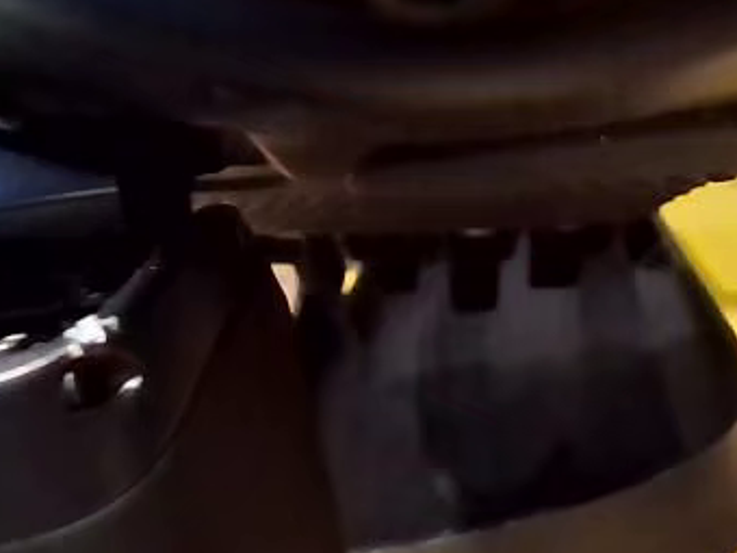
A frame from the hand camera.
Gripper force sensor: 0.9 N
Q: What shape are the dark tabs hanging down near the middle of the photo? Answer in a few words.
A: Roughly rectangular, like blocky teeth
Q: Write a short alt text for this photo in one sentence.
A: A dim, blurry close-up of dark, shiny parts with a row of dark, blocky tabs in the middle.
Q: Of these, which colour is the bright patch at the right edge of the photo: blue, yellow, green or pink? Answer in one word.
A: Yellow
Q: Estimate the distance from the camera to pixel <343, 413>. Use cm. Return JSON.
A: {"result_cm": 12.9}
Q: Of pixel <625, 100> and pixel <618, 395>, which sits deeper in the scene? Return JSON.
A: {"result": "pixel <618, 395>"}
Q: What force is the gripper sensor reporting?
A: The gripper force sensor reports 0.9 N.
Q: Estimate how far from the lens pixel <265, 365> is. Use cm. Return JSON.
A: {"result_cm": 7.0}
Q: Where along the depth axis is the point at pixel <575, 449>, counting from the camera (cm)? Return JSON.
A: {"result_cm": 12.3}
